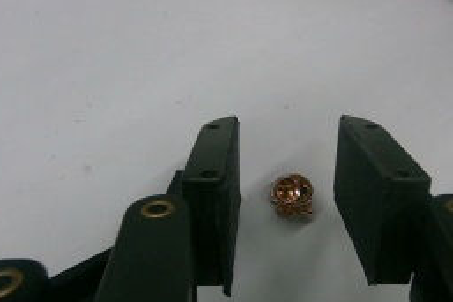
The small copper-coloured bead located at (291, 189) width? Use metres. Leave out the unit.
0.012
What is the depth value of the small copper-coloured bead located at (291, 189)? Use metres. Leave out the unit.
0.110
